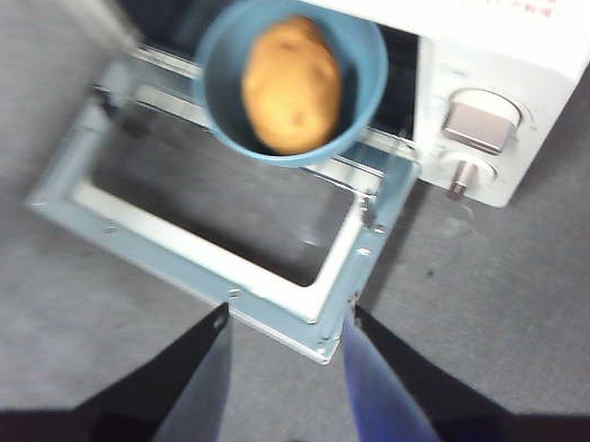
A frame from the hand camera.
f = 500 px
Could you check if point (x=357, y=286) is closer to the camera than 0.19 metres? Yes or no?
No.
Roughly how much farther back than point (x=209, y=59) is point (x=415, y=339)? [m]
0.053 metres.
Now find how far point (x=357, y=286) is from point (x=321, y=235). [m]
0.064 metres.
